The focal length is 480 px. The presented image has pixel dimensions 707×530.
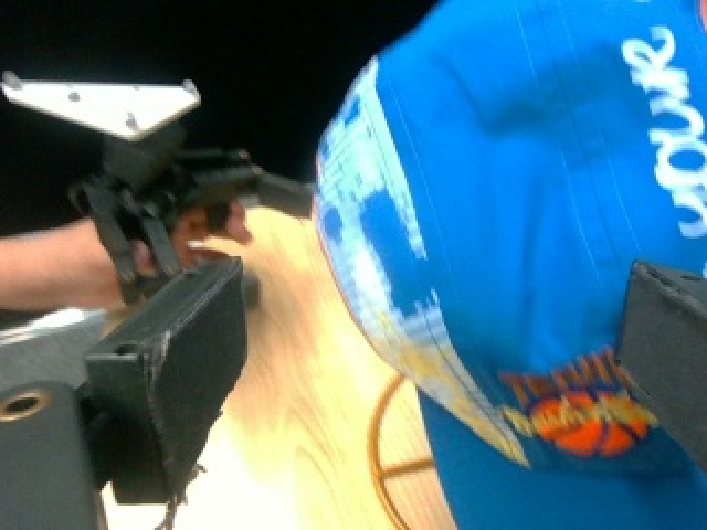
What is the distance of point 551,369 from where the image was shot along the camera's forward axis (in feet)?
0.410

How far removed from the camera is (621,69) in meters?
0.125

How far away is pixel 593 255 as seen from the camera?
0.122 metres

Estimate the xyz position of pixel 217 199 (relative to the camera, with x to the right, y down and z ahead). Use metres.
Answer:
(-0.093, -0.045, 0.338)

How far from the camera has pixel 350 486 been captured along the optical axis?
281mm

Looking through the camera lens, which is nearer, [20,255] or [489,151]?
[489,151]

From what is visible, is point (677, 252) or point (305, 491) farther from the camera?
point (305, 491)

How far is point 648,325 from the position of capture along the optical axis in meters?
0.082

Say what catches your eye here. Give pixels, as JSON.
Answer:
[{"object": "cap", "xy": [582, 246]}]

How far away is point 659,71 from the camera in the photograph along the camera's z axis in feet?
0.402

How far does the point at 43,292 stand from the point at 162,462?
33.3cm

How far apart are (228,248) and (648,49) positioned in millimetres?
395

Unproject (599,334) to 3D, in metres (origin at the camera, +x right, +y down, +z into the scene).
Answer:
(0.064, 0.018, 0.120)

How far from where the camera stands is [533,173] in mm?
130

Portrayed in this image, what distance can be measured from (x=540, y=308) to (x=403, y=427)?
0.203 metres

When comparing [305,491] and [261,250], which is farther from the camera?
[261,250]

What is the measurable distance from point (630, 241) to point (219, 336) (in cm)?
10.3

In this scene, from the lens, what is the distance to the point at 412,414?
0.312 metres
